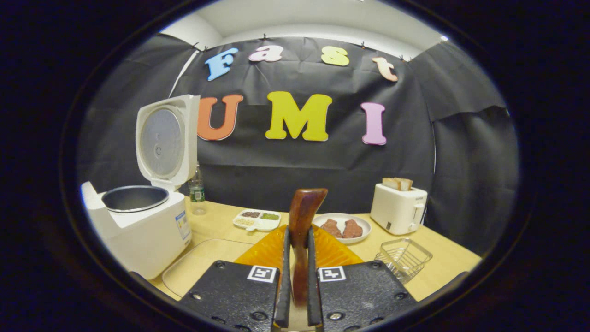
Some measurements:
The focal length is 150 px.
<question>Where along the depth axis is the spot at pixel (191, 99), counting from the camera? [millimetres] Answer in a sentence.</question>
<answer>The distance from the camera to the spot at pixel (191, 99) is 209 millimetres.</answer>
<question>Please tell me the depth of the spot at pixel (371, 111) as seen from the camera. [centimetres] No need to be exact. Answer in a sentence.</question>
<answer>In this image, the depth of the spot at pixel (371, 111) is roughly 75 centimetres.</answer>
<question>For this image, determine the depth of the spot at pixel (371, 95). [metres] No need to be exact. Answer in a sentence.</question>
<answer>The spot at pixel (371, 95) appears at a camera distance of 0.75 metres.</answer>
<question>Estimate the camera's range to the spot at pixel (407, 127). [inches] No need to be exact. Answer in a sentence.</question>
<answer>Seen from the camera, the spot at pixel (407, 127) lies at a depth of 29 inches.</answer>
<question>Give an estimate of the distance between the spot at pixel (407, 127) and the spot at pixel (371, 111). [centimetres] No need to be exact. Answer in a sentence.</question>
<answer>Between the spot at pixel (407, 127) and the spot at pixel (371, 111), the distance is 29 centimetres.</answer>
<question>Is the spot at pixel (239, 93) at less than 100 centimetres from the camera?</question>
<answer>yes</answer>
